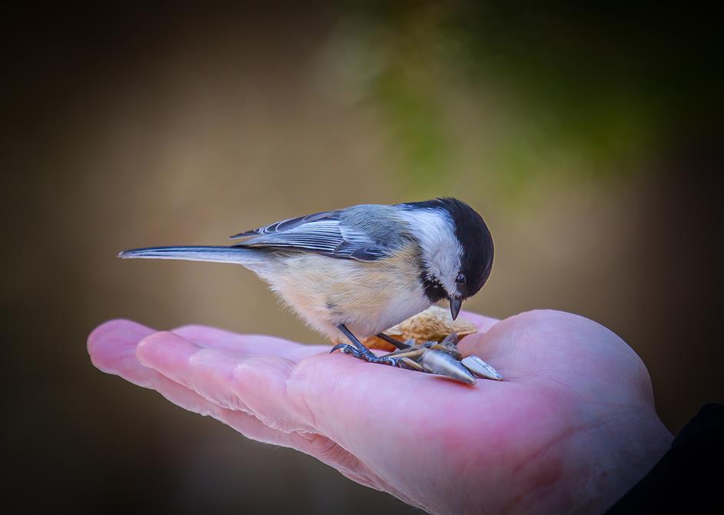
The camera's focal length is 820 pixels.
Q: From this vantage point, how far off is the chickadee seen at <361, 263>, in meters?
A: 0.257 m
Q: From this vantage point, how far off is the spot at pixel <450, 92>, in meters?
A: 0.333 m
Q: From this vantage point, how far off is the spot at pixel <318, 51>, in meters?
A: 0.363 m
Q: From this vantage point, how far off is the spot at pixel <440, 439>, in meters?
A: 0.198 m
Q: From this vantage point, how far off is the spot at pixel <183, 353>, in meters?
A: 0.254 m
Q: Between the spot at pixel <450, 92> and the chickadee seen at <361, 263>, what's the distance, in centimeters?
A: 10.9 cm
